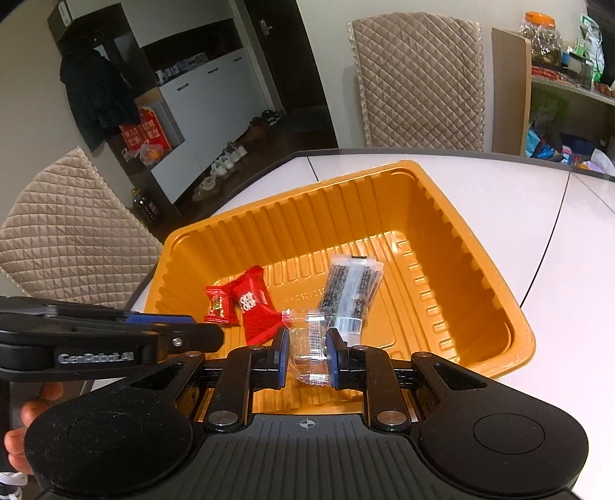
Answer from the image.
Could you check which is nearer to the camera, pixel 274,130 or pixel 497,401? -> pixel 497,401
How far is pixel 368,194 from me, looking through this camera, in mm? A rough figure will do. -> 267 mm
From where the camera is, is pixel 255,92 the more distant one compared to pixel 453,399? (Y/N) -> Y
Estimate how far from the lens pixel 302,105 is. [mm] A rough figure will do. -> 2676 mm
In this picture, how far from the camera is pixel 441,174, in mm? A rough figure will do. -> 338 mm
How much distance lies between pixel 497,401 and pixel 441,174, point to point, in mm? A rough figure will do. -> 347 mm
